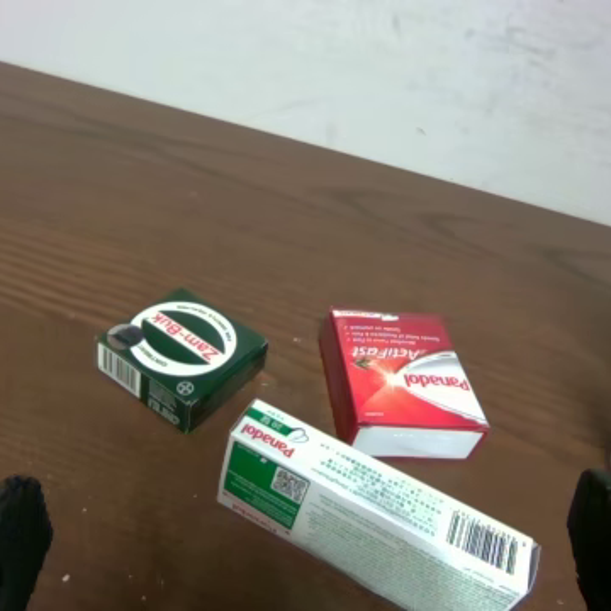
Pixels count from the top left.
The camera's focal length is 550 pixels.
How far is the red box at (x=403, y=399) from where the picture was taken in cm?
28.1 cm
How far is the green square box at (x=180, y=355) from where the picture was taken in cm?
27.9 cm
The gripper must shift which way to line up with the red box at (x=403, y=399), left or right?
right
Determine if the green square box at (x=180, y=355) is positioned left of the end effector. True or false?
true
